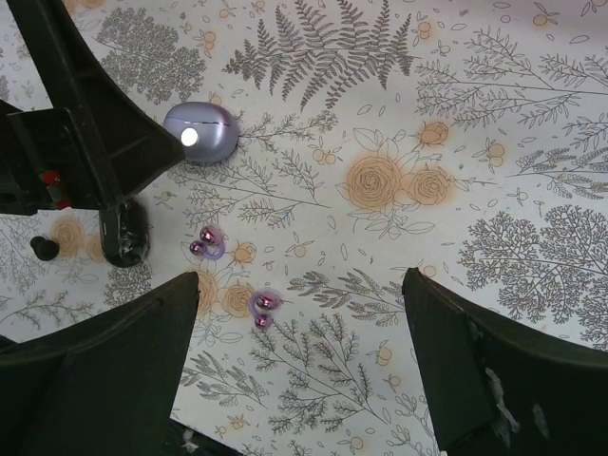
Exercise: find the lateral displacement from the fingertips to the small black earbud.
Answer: Left by 9.5 inches.
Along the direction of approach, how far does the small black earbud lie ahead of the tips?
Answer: 5.0 inches.
